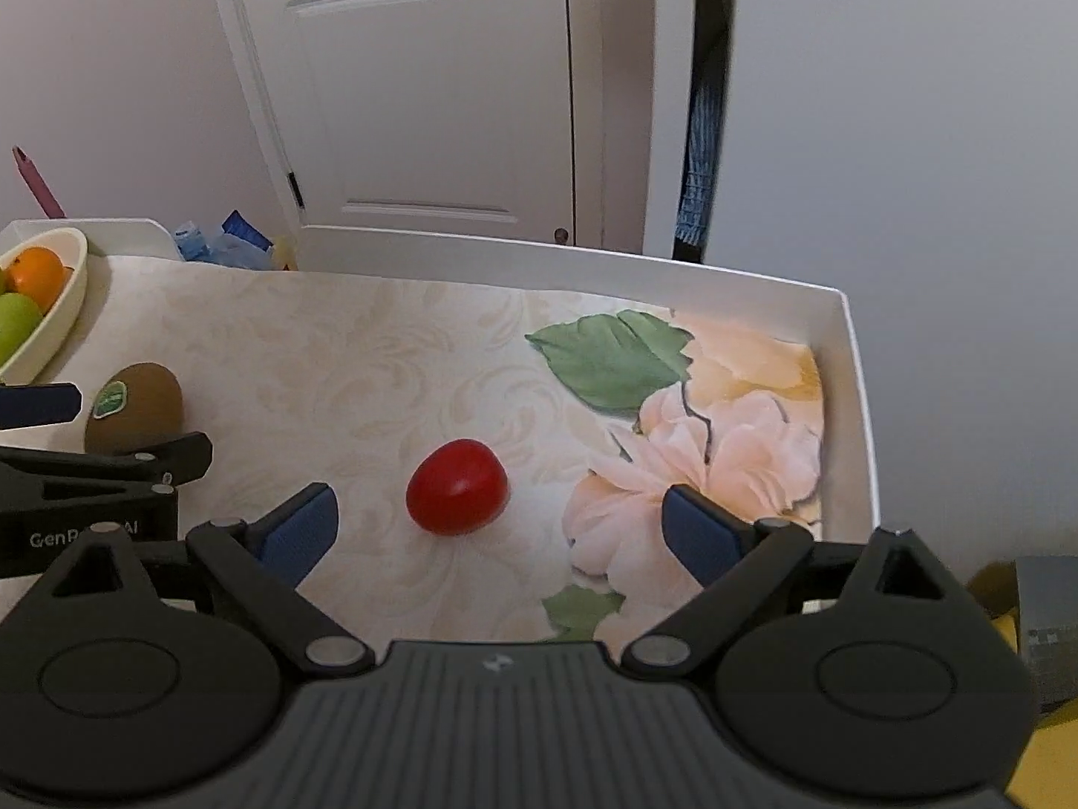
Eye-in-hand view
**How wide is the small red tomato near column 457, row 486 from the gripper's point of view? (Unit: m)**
0.04 meters

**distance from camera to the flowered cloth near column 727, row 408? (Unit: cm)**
21 centimeters

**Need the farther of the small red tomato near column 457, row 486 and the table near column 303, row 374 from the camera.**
the table

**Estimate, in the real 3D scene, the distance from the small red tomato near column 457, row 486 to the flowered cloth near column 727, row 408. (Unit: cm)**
11 centimeters

